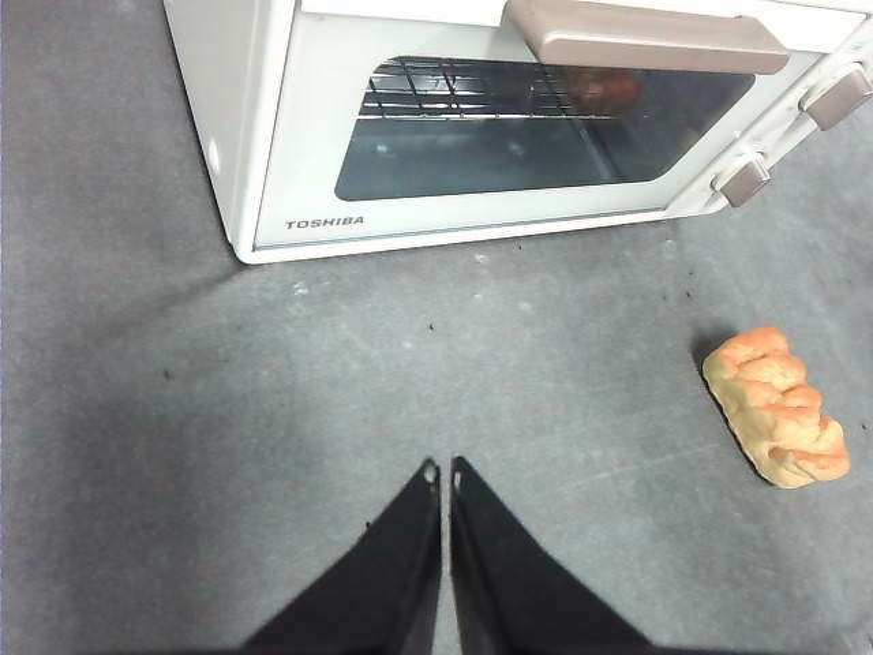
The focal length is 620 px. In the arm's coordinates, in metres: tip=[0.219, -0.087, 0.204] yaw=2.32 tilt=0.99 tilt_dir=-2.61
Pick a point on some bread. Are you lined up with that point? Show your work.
Bread: at (795, 446)
Where the gripper would land if lowered straight down: (316, 610)
Gap right in the image ≈ 0.276 m
Gap up in the image ≈ 0.101 m
Image right, in the arm's axes = (cos(yaw), sin(yaw)) = (cos(2.32), sin(2.32)) = (-0.681, 0.732)
Image up, in the arm's axes = (-sin(yaw), cos(yaw)) = (-0.732, -0.681)
Move = gap right * image right + gap up * image up = 0.276 * (-0.681, 0.732) + 0.101 * (-0.732, -0.681) = (-0.262, 0.133) m
Goal = tip + move = (0.219, -0.087) + (-0.262, 0.133) = (-0.043, 0.046) m
Length of the move = sqrt((-0.262)^2 + 0.133^2) = 0.294 m
Lined up (within 0.02 m)? 0.294 >= 0.02, so no
